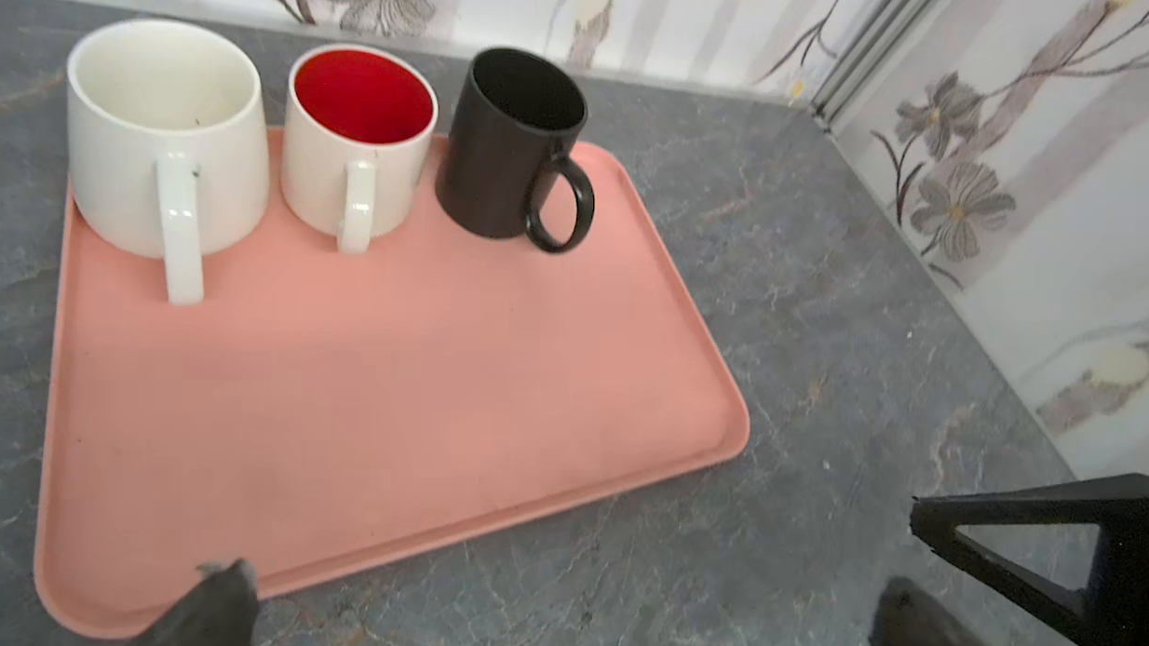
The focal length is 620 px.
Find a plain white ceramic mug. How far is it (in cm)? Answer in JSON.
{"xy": [170, 177], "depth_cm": 28.5}
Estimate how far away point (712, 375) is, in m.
0.44
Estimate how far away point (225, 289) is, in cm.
34.4
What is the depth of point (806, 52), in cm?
79.0
